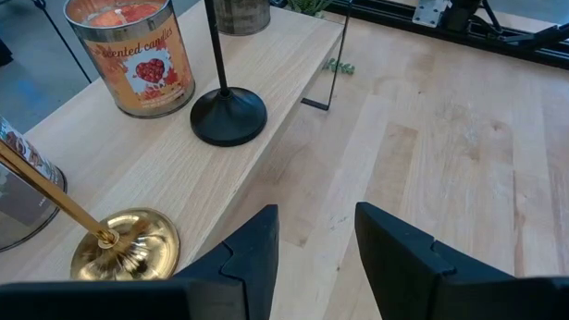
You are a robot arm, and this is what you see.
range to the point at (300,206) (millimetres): 389
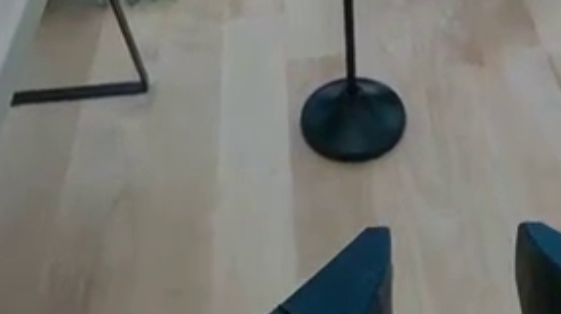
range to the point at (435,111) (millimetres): 423
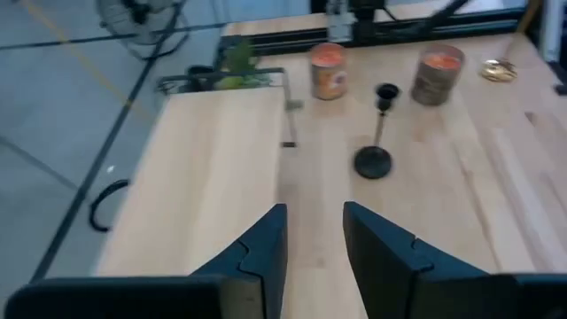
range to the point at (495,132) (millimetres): 519
